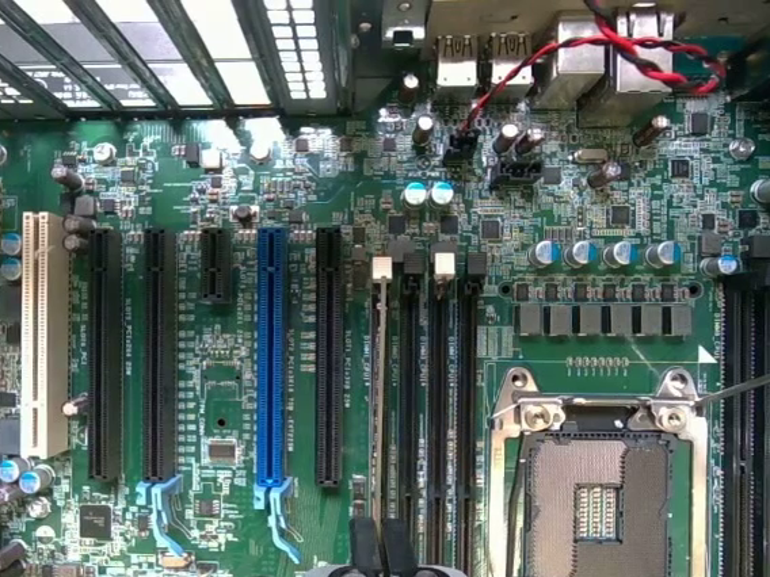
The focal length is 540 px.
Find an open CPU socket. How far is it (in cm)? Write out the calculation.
Pixel: (597, 507)
Edges: (491, 500), (706, 502)
Size in the image = √((706 - 491)² + (502 - 500)²) = 215 px
Physical size ≈ 7.7 cm
Depth = focal length × physical size / size in the image = 540 × 7.7 / 215 = 19.3 cm
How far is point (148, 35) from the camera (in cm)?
14.6
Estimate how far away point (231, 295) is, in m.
0.194
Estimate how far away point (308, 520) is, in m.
0.195
